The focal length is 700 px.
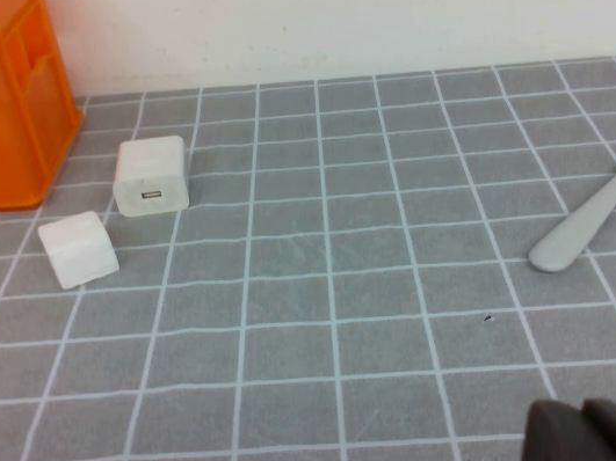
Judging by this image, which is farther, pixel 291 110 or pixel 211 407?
pixel 291 110

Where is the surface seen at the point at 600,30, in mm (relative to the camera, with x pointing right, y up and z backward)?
(256, 175, -636)

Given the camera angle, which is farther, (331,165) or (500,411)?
(331,165)

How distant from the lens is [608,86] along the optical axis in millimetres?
601

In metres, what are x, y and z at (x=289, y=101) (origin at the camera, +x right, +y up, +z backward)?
(-0.016, 0.112, -0.616)

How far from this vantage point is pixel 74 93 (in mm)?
643

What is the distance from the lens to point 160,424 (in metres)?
0.33

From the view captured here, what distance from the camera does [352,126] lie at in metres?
0.57

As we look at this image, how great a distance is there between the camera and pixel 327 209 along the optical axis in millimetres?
481

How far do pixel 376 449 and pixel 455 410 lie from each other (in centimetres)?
4.5

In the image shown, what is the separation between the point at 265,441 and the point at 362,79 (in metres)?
0.40

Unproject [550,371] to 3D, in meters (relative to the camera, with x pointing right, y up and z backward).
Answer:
(0.121, -0.071, -0.353)

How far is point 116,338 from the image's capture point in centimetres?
38.5

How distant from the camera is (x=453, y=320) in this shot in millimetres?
385

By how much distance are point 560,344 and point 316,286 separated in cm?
13.7

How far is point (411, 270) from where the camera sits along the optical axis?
1.383 feet

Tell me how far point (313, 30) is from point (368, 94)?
0.07 meters

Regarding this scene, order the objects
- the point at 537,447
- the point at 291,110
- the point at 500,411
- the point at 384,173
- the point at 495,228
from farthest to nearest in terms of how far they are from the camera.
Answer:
the point at 291,110 > the point at 384,173 > the point at 495,228 > the point at 500,411 > the point at 537,447

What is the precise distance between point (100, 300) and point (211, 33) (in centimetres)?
29.9

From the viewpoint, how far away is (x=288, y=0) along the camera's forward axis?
0.61 metres

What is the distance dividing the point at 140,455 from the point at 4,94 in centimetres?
25.8

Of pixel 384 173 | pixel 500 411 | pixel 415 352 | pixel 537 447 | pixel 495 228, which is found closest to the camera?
pixel 537 447

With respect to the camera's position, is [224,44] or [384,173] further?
[224,44]
